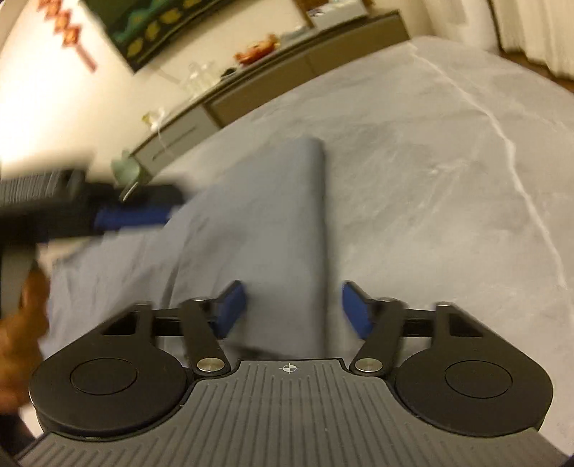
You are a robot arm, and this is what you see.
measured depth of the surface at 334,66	46.2 inches
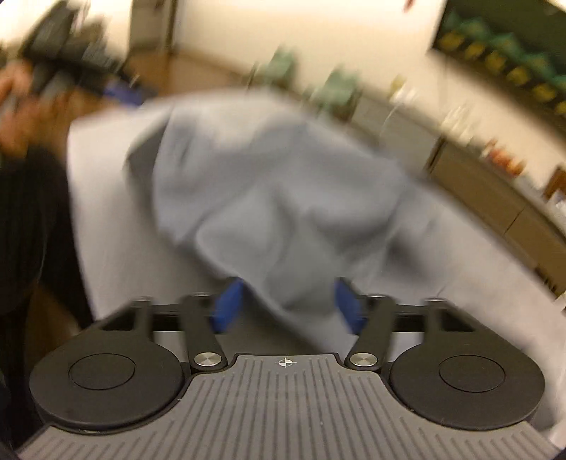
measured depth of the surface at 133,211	12.1 inches
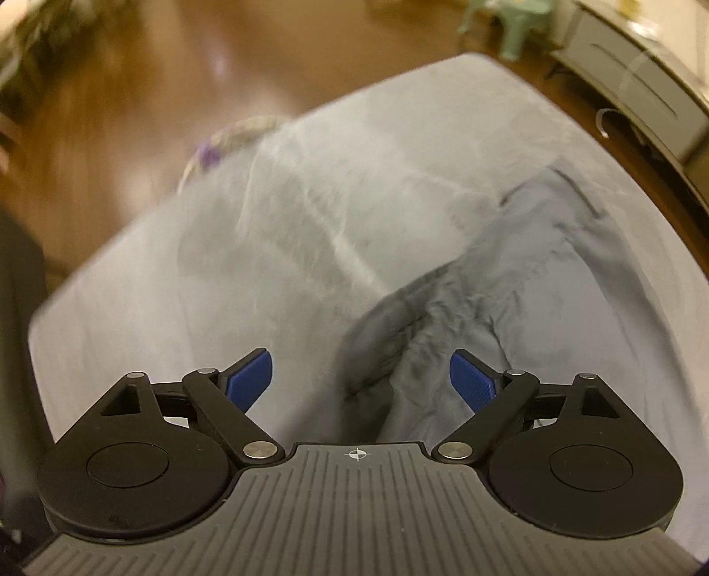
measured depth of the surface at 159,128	41.2 inches
